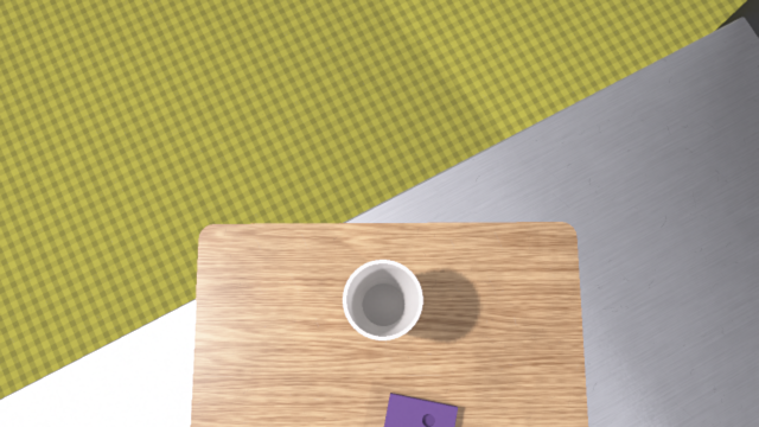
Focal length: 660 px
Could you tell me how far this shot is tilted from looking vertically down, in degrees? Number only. 11
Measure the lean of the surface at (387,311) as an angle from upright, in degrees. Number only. 90
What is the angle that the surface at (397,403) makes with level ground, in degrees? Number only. 0
